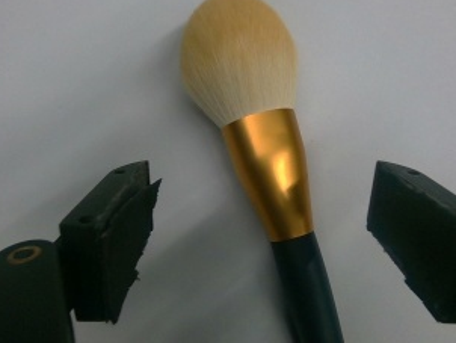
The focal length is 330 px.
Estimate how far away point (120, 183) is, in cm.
8.2
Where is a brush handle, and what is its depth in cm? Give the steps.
Location: (298, 256)
Endpoints: (286, 297), (330, 286)
Apparent size = √((330 - 286)² + (297 - 286)²) = 45 px
True size ≈ 1.7 cm
Depth = focal length × true size / apparent size = 330 × 1.7 / 45 = 12.5 cm
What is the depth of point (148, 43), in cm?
14.9
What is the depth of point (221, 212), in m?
0.136
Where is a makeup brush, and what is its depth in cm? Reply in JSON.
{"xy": [237, 46], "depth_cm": 11.7}
